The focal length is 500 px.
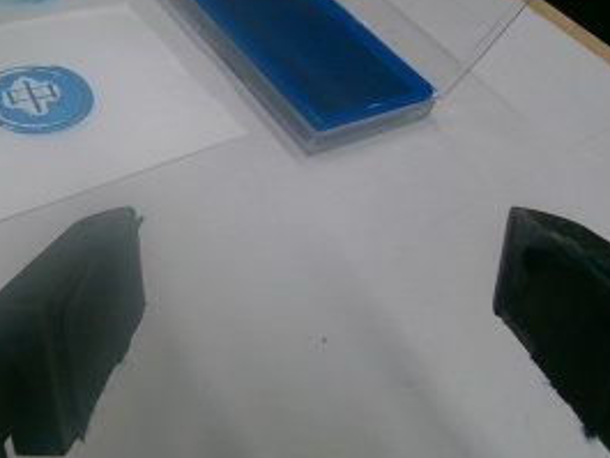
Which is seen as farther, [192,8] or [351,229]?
[192,8]

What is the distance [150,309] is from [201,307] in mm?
16

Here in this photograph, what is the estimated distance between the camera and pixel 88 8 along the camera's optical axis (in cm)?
24.6

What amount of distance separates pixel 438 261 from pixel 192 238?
0.101 metres

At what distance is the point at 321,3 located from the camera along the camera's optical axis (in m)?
0.290

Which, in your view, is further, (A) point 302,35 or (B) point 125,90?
(A) point 302,35

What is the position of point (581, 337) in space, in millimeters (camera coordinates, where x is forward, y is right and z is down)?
(76, 41, 16)

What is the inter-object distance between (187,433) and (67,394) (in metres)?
0.077

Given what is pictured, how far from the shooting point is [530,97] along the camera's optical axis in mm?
327

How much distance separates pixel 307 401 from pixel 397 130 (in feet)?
0.508

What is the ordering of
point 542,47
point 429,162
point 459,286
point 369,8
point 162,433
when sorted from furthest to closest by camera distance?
point 542,47 > point 369,8 > point 429,162 > point 459,286 > point 162,433

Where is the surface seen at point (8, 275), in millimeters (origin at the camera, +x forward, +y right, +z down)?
(150, -92, 14)

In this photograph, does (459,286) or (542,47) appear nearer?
(459,286)

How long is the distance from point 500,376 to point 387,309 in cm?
4.6

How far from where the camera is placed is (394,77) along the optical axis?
26.3 centimetres

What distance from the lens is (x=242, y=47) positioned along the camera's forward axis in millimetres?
239

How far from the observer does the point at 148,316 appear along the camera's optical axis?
6.13 inches

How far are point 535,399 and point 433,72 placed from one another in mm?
202

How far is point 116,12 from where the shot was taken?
250 millimetres

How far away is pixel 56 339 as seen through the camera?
0.216 ft

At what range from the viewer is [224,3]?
0.850ft

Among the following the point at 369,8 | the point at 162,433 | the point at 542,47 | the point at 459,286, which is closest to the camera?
the point at 162,433

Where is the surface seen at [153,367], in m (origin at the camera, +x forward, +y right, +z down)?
(0.146, -0.045, 0.041)
